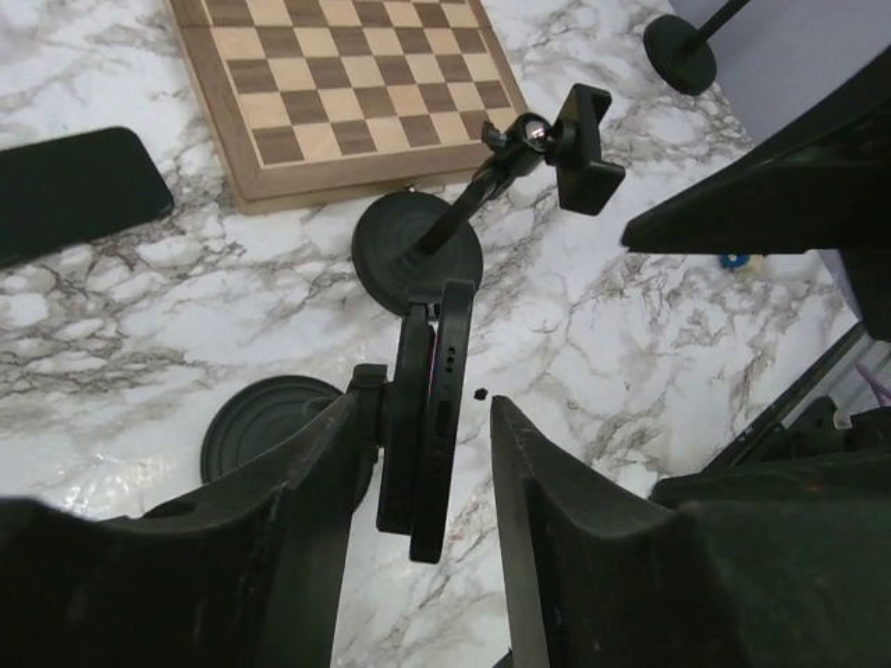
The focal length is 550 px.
**Would nudging the camera leftward bring the black phone at pixel (x=75, y=188) closer to the middle of the view?**
Yes.

**Which side of the image has the black phone at pixel (x=75, y=188) in it, right or left?**
Left.

